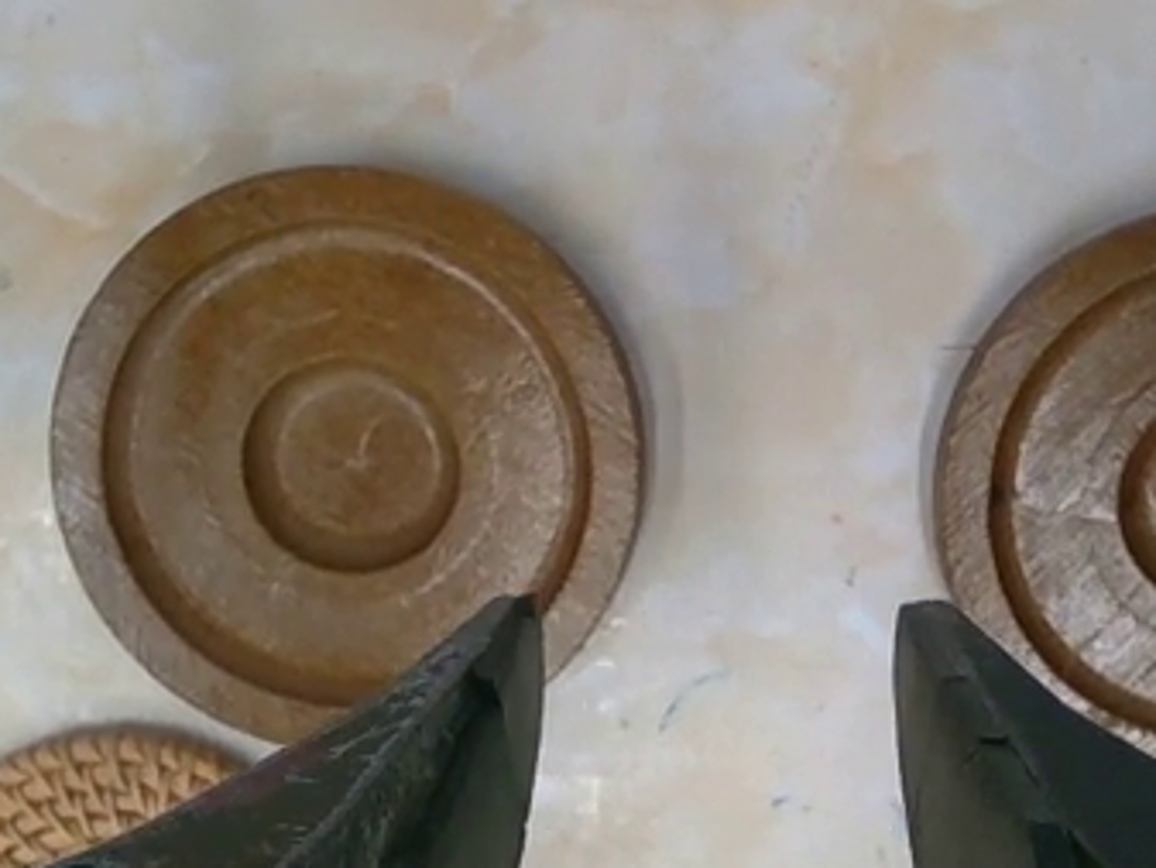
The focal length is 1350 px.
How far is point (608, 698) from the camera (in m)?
0.261
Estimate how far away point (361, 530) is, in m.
0.251
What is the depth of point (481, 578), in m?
0.250
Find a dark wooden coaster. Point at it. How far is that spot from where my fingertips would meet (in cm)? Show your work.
Where the fingertips would meet: at (717, 612), depth ≈ 14.9 cm
Dark wooden coaster: at (351, 420), depth ≈ 24.8 cm
Forward = object depth - fingertip depth = 24.8 - 14.9 = 9.9 cm
Right of the fingertips ≈ -7.0 cm
Down from the fingertips ≈ -2.2 cm
Total distance = √(forward² + right² + down²) = √(9.9² + (-7.0)² + (-2.2)²) = 12.3 cm
